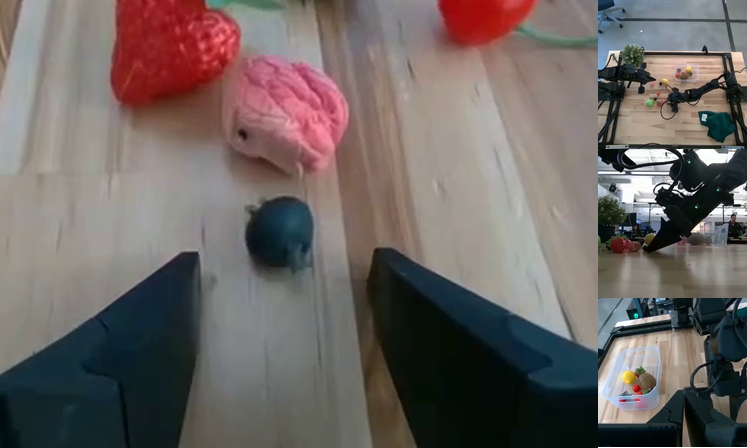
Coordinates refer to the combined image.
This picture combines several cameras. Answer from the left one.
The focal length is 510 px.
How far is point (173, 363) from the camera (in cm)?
8.0
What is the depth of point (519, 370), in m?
0.060
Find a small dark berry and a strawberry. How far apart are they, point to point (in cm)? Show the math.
Small dark berry: pixel (280, 232), depth ≈ 10.5 cm
Strawberry: pixel (168, 33), depth ≈ 11.4 cm
Gap across the image ≈ 5.0 cm
Depth gap = 11.4 − 10.5 = 0.9 cm
Straight-line distance = √(gap across the image² + depth gap²) = √(5.0² + 0.9²) = 5.1 cm
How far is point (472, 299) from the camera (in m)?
0.083
